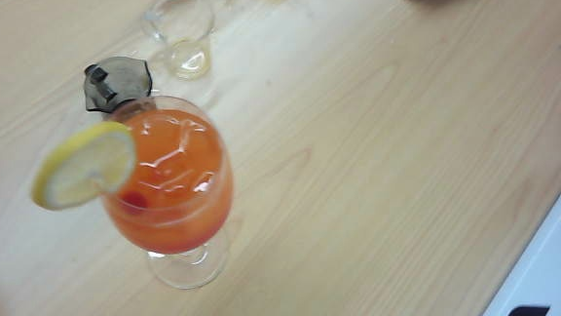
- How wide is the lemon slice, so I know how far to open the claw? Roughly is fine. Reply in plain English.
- I'd put it at 50 millimetres.
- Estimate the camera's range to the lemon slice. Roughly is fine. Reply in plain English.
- Estimated at 205 millimetres.
